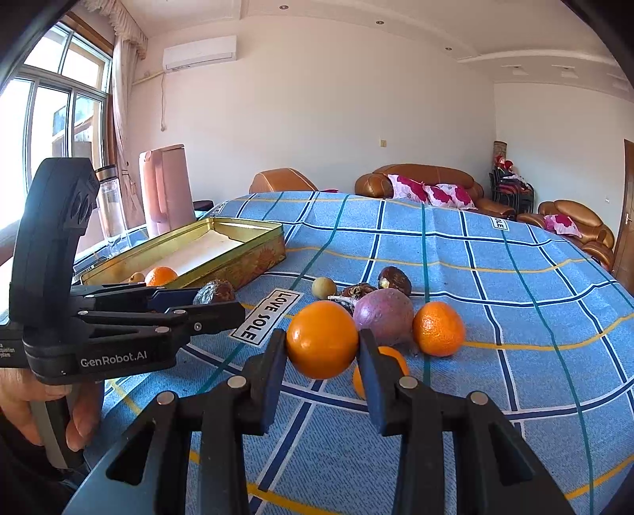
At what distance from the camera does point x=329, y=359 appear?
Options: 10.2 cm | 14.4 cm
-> 10.2 cm
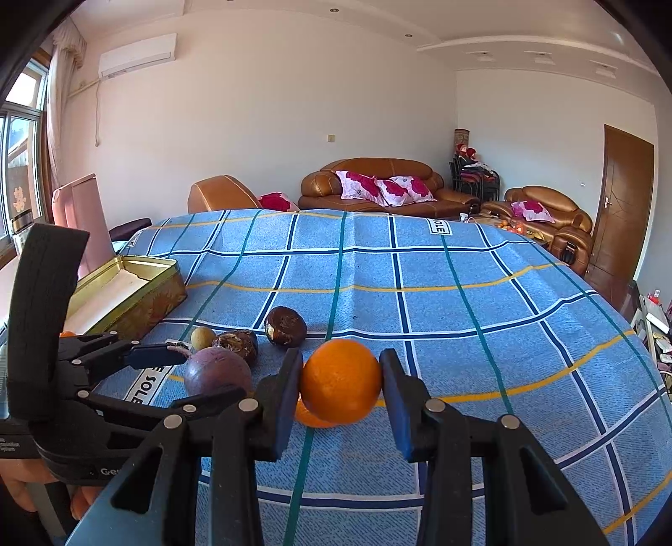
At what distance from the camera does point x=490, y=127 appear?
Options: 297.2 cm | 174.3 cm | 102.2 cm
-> 297.2 cm
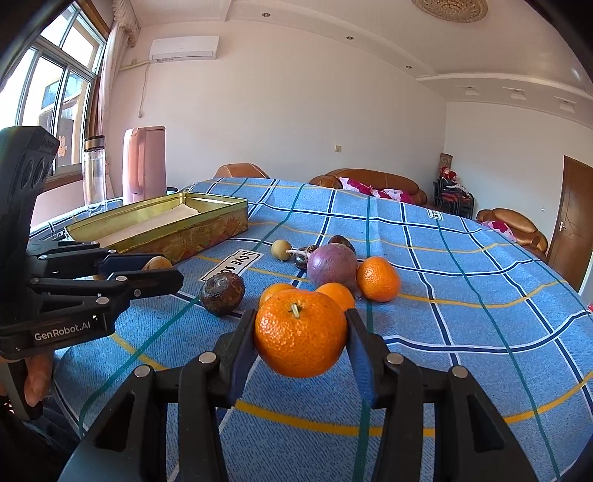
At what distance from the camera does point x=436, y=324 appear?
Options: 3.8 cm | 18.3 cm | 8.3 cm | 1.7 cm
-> 18.3 cm
